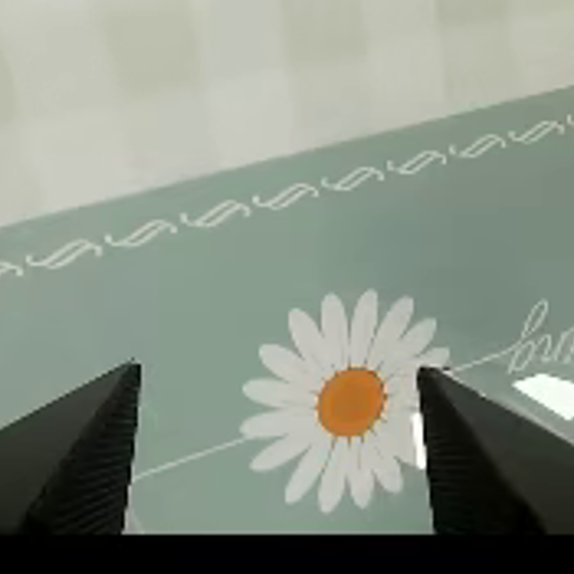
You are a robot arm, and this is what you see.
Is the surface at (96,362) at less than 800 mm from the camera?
yes
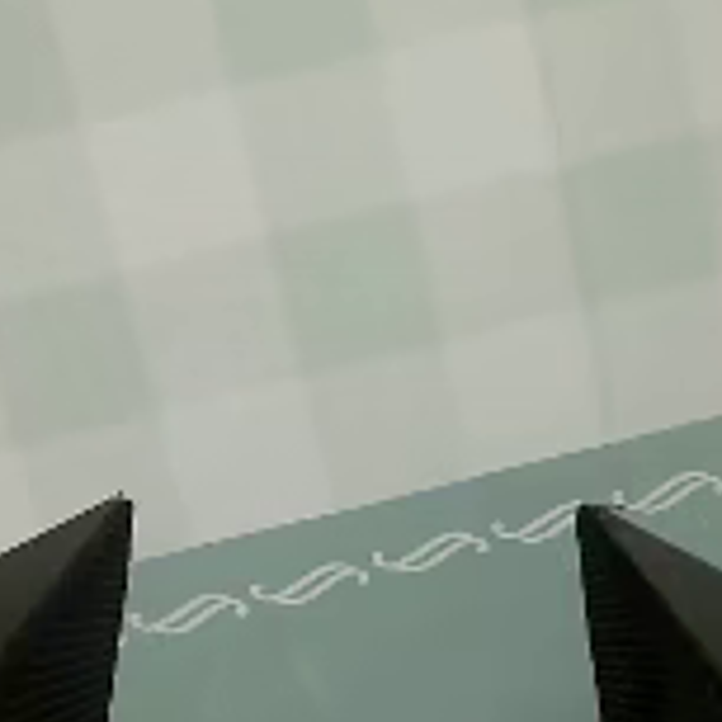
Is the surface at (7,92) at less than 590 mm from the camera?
yes
